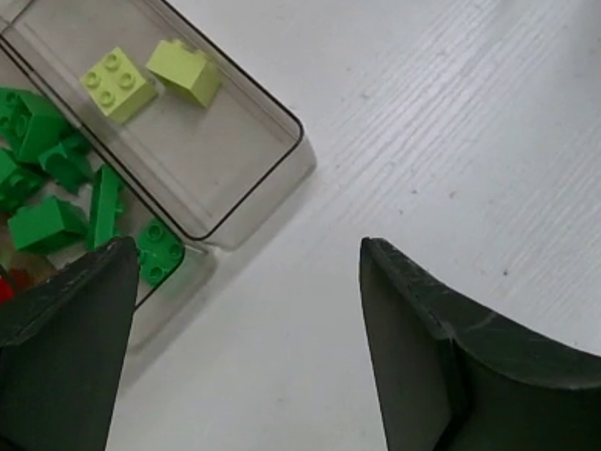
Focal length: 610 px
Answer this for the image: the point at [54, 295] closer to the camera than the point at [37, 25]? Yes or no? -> Yes.
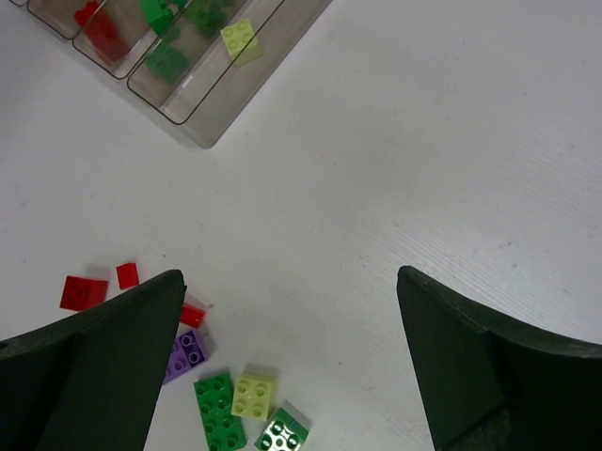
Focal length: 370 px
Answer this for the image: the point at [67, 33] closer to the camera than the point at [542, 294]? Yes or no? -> No.
